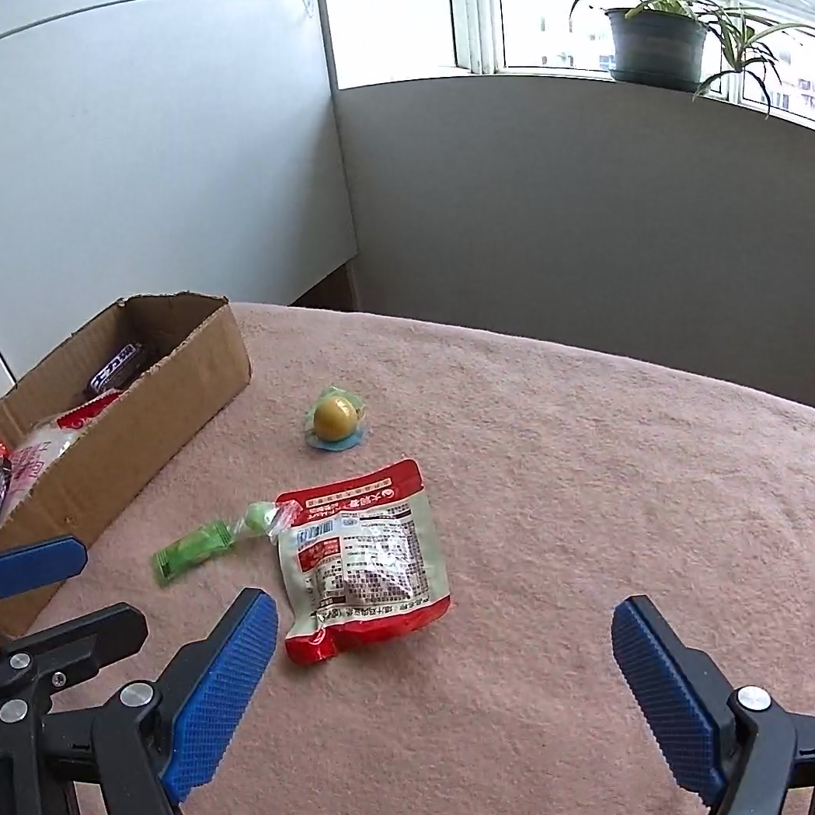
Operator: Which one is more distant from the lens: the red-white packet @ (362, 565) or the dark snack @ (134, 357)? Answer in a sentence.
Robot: For the red-white packet @ (362, 565) versus the dark snack @ (134, 357), the deeper object is the dark snack.
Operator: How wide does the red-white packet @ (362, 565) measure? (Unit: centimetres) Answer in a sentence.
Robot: To grasp the red-white packet @ (362, 565), the gripper must open about 7.2 centimeters.
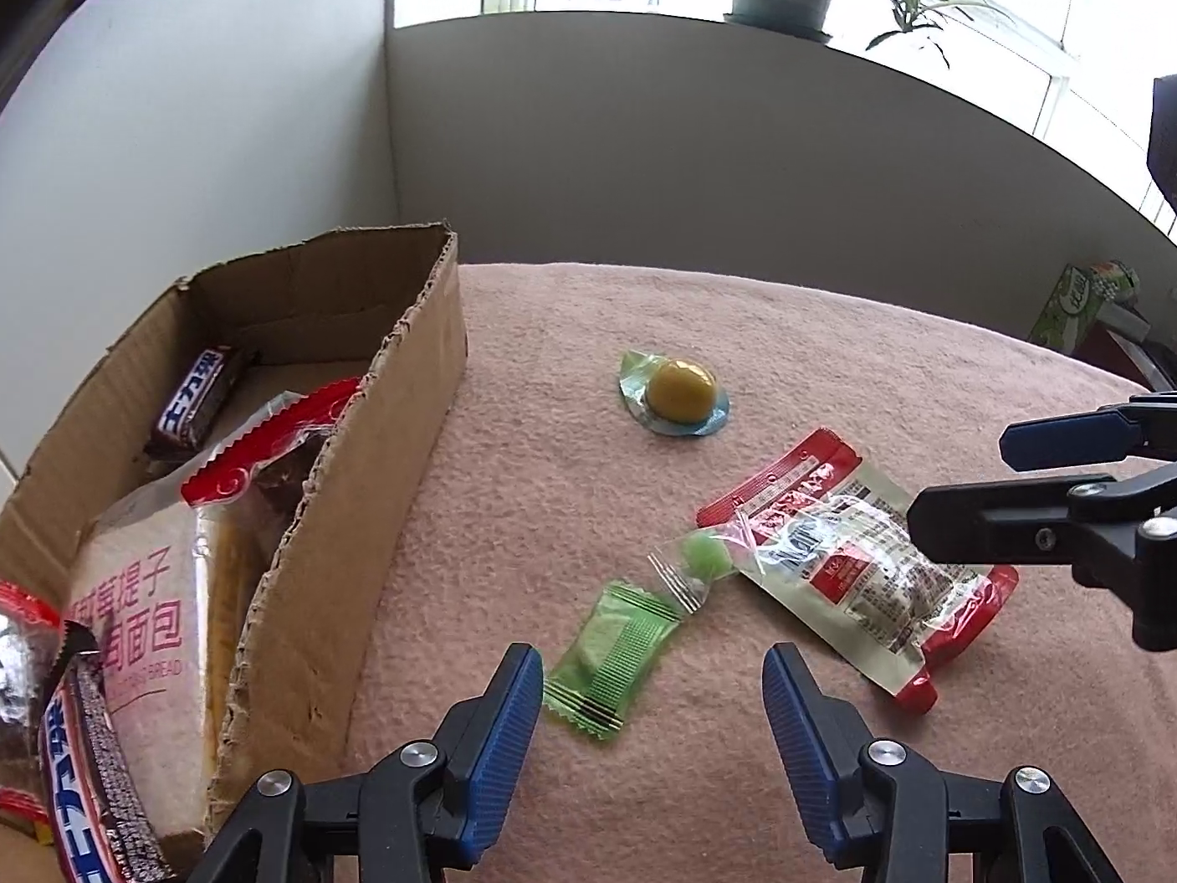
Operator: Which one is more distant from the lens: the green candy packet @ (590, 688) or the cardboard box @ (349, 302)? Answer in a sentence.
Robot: For the green candy packet @ (590, 688) versus the cardboard box @ (349, 302), the deeper object is the cardboard box.
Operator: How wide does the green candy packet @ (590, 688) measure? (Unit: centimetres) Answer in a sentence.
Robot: To grasp the green candy packet @ (590, 688), the gripper must open about 2.1 centimeters.
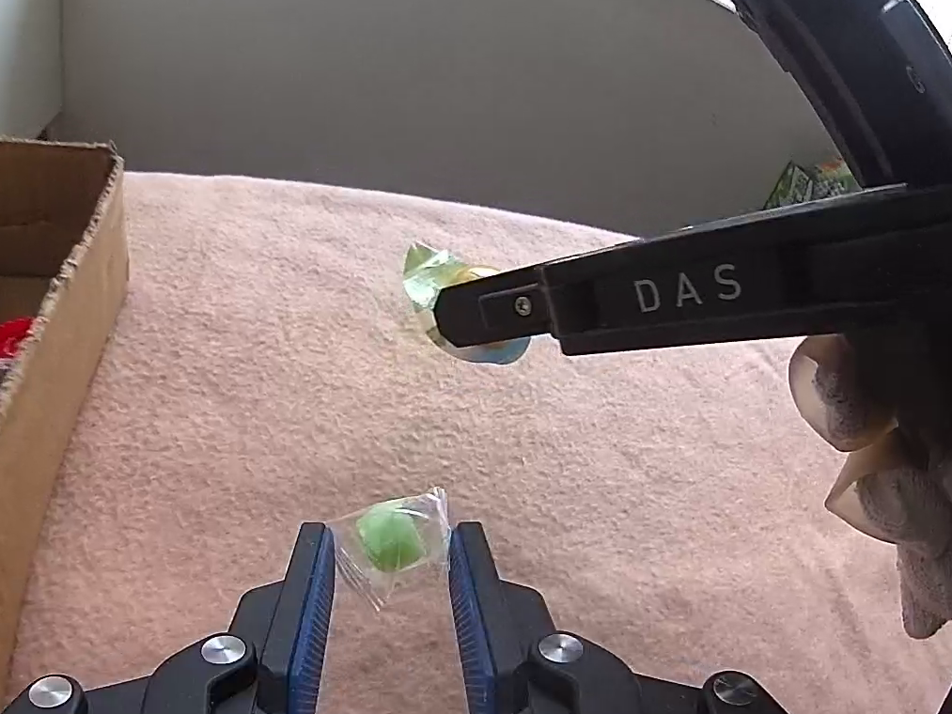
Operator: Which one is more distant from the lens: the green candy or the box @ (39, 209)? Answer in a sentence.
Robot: For the green candy versus the box @ (39, 209), the deeper object is the box.
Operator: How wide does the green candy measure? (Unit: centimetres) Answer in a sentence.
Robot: To grasp the green candy, the gripper must open about 1.6 centimeters.
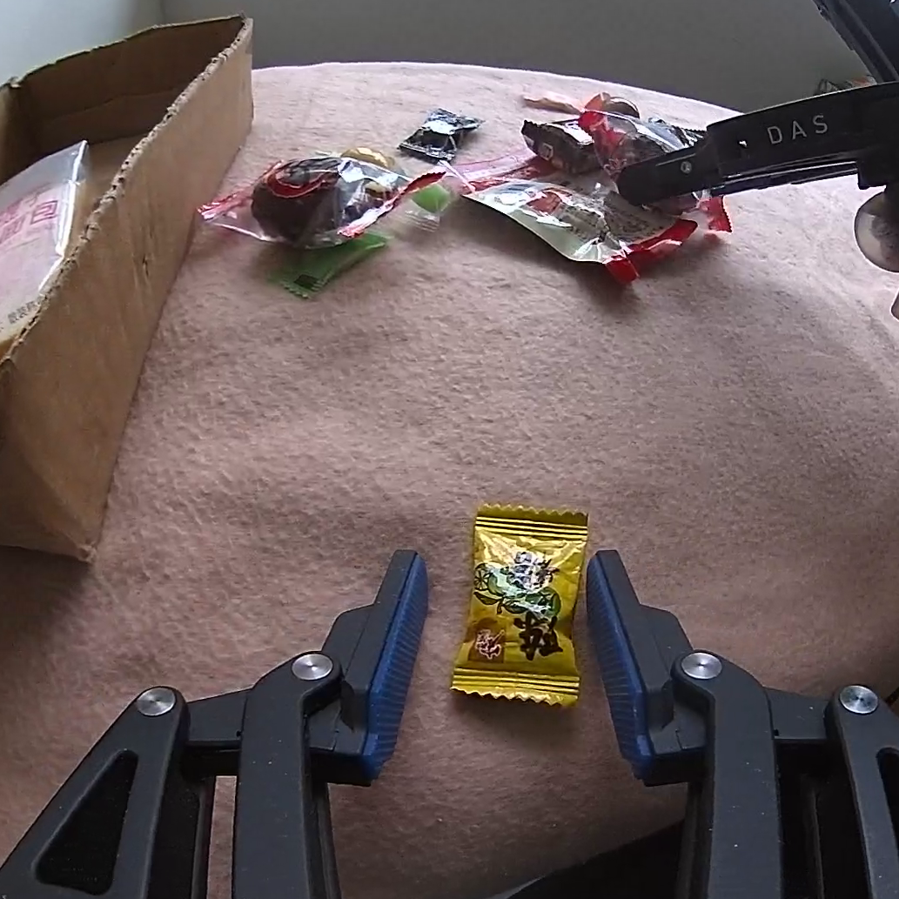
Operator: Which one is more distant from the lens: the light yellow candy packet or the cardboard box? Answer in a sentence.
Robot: For the light yellow candy packet versus the cardboard box, the deeper object is the cardboard box.
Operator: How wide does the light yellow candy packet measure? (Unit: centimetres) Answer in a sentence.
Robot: To grasp the light yellow candy packet, the gripper must open about 2.3 centimeters.
